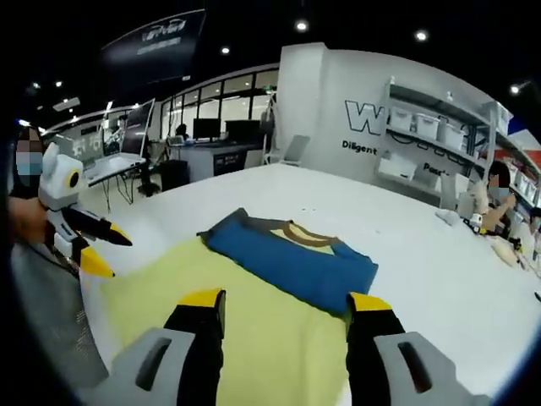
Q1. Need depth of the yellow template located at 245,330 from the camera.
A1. The yellow template located at 245,330 sits about 18.7 centimeters away.

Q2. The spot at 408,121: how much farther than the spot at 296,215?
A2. 90.6 centimeters, approximately.

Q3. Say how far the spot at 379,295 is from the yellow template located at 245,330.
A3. 22.0 centimeters or so.

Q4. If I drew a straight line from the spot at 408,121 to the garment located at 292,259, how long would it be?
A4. Around 207.5 centimeters.

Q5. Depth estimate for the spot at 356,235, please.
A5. Estimated at 42.3 centimeters.

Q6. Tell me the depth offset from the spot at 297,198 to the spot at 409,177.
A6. The gap is 109.9 centimeters.

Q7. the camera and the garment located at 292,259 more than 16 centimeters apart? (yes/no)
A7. yes

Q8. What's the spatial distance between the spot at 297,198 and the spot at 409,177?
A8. Straight line: 189.4 centimeters.

